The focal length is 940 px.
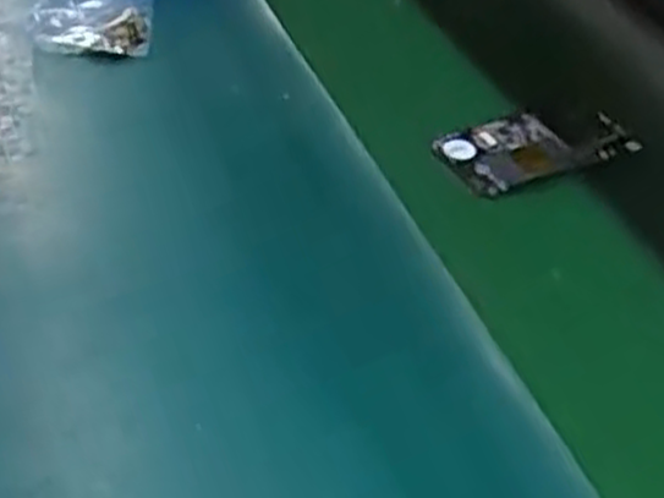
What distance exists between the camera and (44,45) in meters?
0.680

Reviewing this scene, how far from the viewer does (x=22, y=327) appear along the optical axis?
0.478 meters

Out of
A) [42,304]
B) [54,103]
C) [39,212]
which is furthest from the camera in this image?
[54,103]

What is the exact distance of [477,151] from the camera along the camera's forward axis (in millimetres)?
633

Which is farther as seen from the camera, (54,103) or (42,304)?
(54,103)

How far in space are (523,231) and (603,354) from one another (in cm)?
8.7

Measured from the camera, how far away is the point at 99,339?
475 mm

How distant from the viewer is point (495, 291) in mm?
589

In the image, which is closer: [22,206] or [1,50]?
[22,206]

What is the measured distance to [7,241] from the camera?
525 mm

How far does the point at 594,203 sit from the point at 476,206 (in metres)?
0.067

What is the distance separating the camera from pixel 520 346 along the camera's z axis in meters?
0.597

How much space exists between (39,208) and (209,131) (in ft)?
0.393

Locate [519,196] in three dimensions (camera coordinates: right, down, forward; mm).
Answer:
(112, -32, 602)

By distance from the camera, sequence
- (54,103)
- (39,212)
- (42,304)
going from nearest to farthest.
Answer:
1. (42,304)
2. (39,212)
3. (54,103)

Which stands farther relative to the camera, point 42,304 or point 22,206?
point 22,206

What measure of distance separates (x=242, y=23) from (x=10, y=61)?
17.8 cm

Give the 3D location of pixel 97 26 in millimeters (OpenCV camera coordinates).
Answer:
(-177, -168, 695)

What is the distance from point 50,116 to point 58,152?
0.045 m

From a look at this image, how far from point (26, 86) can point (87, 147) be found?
92 millimetres

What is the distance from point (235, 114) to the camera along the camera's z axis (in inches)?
24.12

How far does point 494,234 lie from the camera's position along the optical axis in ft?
1.937

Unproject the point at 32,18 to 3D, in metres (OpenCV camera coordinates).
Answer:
(-0.224, -0.173, 0.683)
